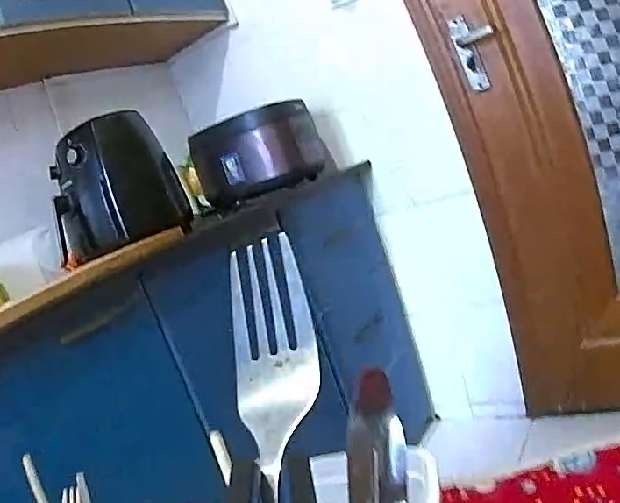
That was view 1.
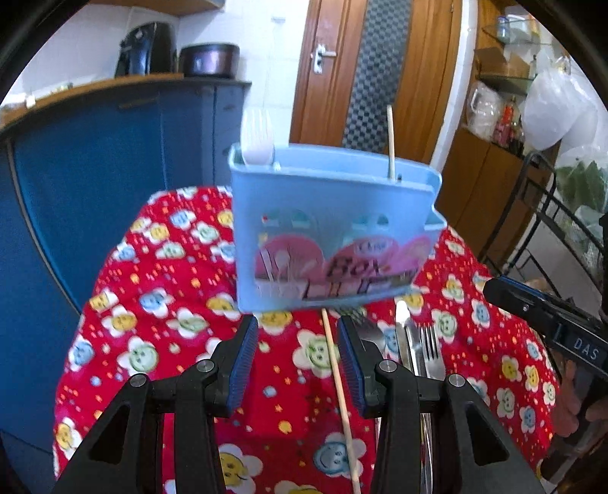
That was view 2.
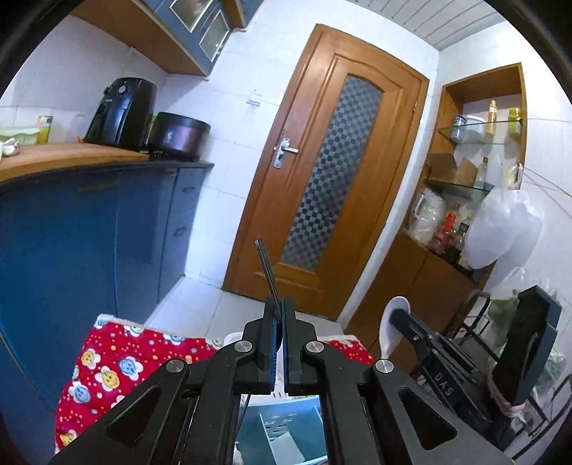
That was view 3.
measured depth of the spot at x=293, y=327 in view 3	0.3 feet
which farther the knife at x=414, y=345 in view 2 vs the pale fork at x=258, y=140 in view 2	the knife
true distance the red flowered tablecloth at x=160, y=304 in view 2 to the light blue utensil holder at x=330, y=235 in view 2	0.6 feet
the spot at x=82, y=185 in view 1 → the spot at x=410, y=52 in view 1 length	2.7 feet
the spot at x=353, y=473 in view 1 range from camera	0.6 feet
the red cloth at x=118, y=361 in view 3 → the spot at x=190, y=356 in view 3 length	0.4 feet
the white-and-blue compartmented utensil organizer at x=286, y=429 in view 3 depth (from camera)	0.7 feet
